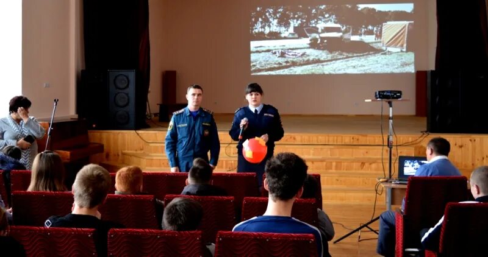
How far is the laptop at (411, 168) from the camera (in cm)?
535.9
